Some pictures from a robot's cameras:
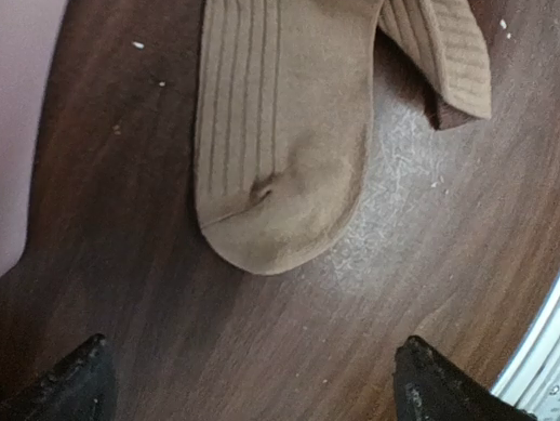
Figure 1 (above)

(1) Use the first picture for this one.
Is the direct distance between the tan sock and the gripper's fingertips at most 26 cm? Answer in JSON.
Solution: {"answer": true}
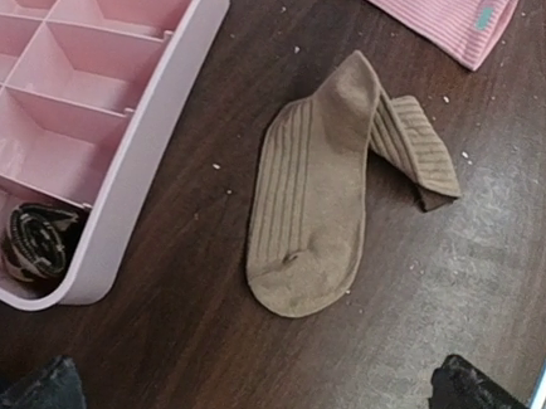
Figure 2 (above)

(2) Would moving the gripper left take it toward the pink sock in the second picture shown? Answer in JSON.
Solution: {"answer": false}
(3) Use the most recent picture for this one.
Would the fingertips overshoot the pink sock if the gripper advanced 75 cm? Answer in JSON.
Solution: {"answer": true}
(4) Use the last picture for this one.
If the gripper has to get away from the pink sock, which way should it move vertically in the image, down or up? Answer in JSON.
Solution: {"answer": "down"}
